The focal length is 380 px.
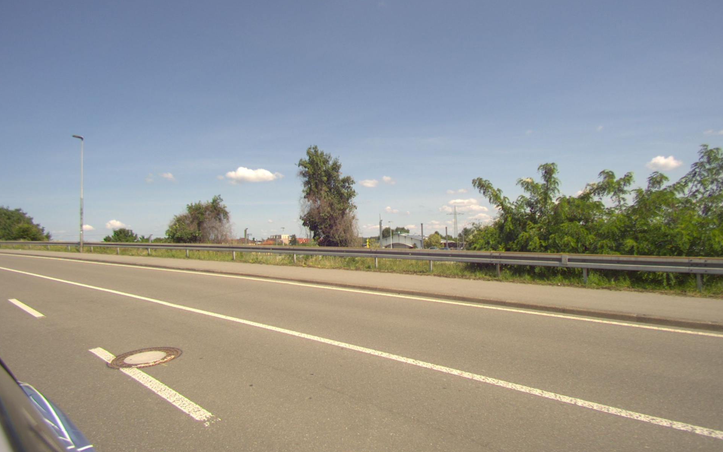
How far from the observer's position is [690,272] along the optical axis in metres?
8.22

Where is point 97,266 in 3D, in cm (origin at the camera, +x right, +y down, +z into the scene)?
(-1244, 185, 1764)

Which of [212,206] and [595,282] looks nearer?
[595,282]

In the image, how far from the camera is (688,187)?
31.7 feet

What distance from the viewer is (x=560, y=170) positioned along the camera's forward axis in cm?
957

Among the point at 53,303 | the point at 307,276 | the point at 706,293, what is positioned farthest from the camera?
the point at 307,276

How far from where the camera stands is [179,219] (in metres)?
25.2

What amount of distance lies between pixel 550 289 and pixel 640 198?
13.5 ft

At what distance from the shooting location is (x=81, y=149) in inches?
1046

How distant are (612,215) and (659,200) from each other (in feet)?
4.09

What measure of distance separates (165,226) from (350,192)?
1515cm

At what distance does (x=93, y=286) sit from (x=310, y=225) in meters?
8.71

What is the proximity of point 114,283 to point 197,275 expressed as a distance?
2.53 meters

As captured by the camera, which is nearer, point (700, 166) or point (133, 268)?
point (700, 166)

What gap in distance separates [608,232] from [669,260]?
146 cm

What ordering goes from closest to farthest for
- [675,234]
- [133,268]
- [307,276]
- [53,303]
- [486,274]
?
[53,303], [675,234], [486,274], [307,276], [133,268]

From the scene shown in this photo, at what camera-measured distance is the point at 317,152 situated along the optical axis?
17652 millimetres

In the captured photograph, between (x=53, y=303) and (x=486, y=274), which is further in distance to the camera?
(x=486, y=274)

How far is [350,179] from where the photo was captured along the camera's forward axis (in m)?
17.6

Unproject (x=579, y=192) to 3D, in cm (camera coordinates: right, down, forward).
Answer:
(595, -90, 1047)

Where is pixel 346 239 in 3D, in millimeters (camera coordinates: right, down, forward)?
(-723, 616, 17596)

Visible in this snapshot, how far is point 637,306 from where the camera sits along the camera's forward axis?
21.2 feet

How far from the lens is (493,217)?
11.2 metres
